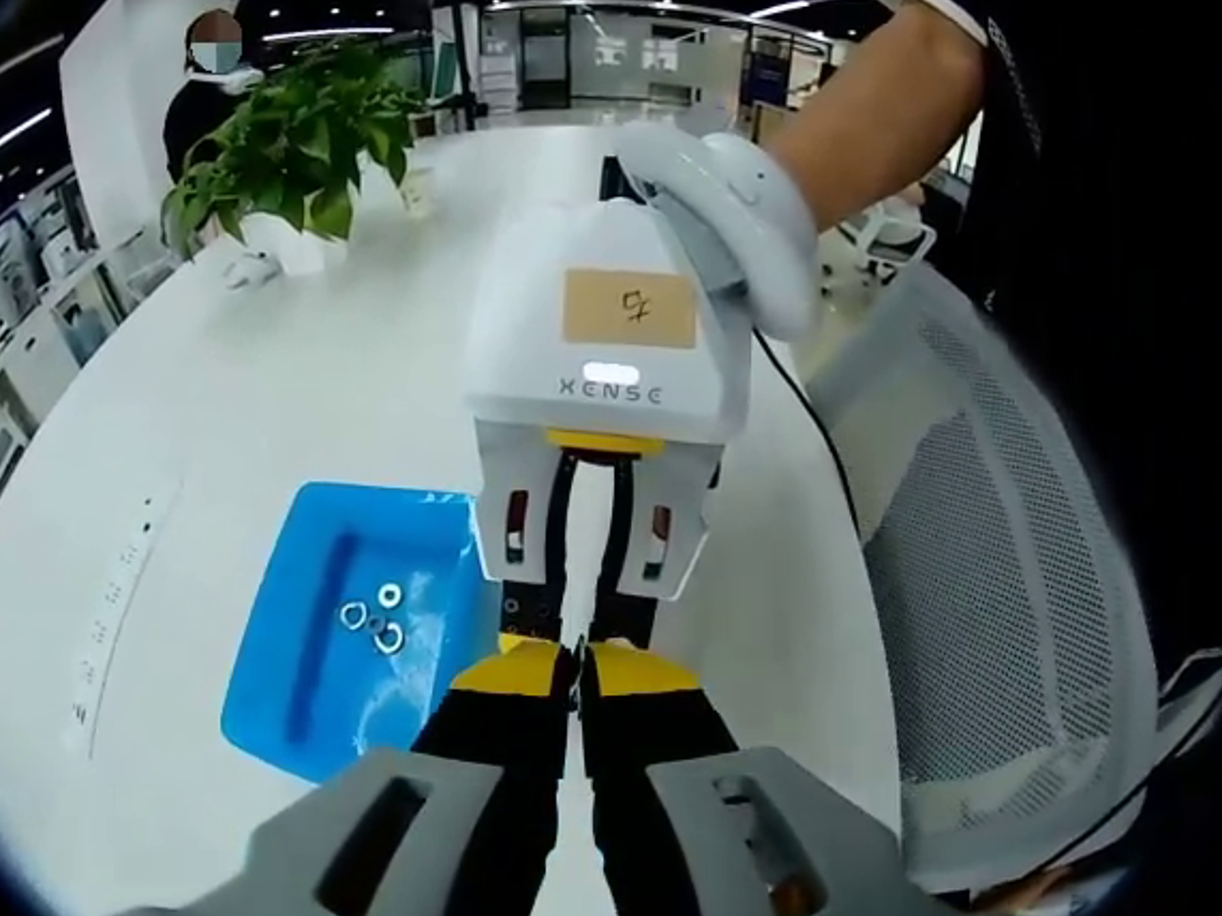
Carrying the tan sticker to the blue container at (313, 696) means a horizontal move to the left in the frame.
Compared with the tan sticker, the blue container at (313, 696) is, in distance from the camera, farther.
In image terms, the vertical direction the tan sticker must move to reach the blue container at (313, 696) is down.
